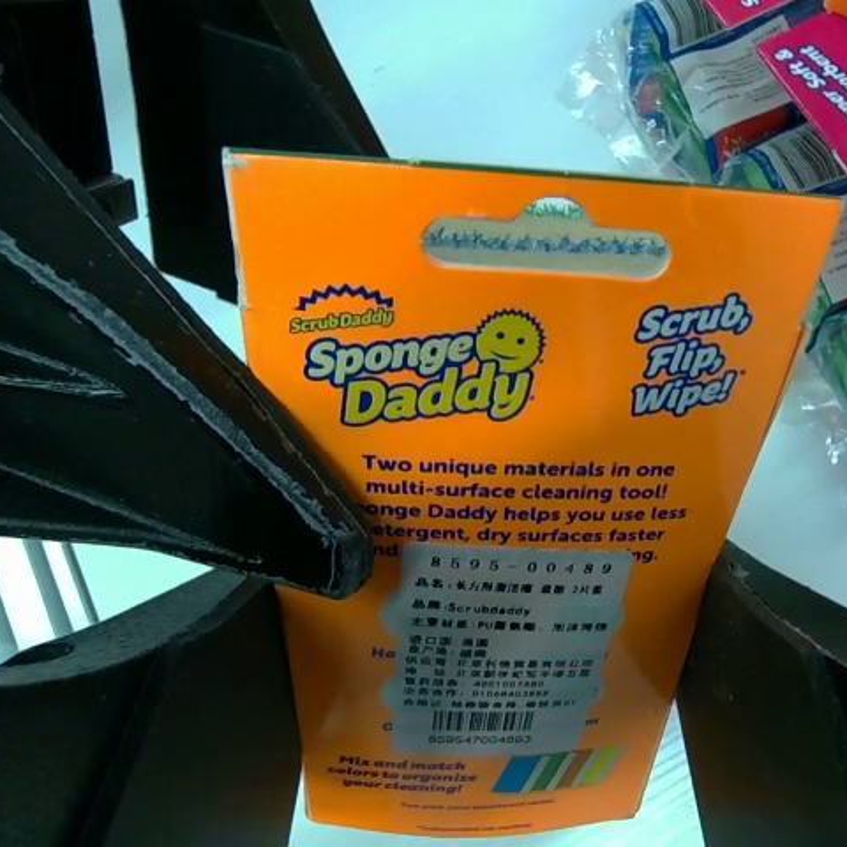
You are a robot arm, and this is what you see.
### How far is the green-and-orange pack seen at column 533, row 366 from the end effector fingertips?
It measures 7 cm.

